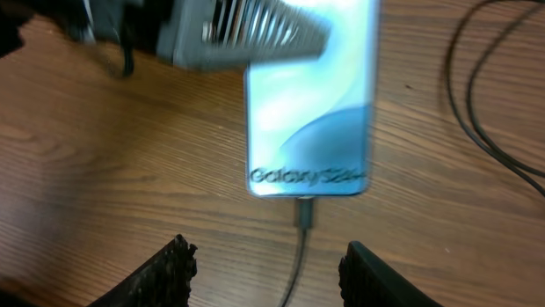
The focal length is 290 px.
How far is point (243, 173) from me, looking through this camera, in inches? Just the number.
13.3

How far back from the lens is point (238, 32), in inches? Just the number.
6.0

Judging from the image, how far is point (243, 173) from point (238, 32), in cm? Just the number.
20.6

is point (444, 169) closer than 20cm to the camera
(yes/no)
no

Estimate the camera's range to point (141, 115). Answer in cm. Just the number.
35.7

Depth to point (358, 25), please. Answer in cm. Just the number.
16.5

